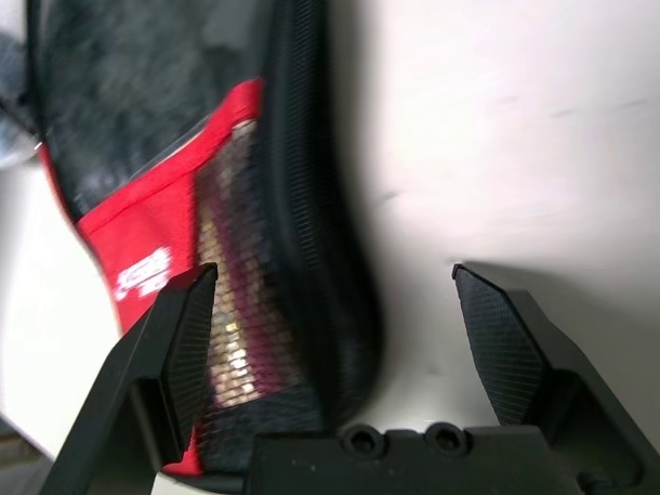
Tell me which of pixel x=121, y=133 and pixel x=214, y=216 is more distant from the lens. pixel x=121, y=133
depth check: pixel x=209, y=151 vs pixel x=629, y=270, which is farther pixel x=209, y=151
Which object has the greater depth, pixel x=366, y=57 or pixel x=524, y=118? pixel x=366, y=57
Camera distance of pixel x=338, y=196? about 0.153 m
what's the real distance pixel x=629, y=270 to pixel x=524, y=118 about 0.053 m
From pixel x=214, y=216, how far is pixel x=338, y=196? about 0.046 m
